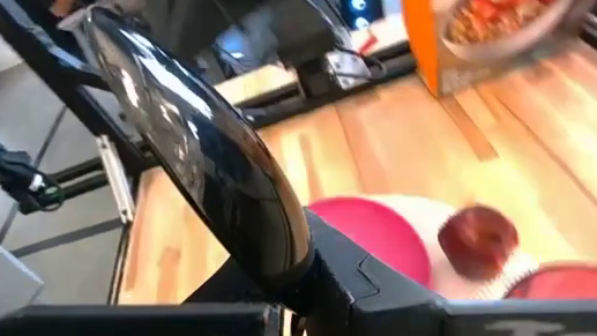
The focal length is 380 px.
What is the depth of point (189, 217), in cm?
58.3
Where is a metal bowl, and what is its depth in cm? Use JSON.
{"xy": [181, 106], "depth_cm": 7.8}
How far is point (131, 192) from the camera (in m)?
0.650
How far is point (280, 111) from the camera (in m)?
0.647
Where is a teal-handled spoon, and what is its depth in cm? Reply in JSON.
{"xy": [204, 141], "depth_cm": 7.8}
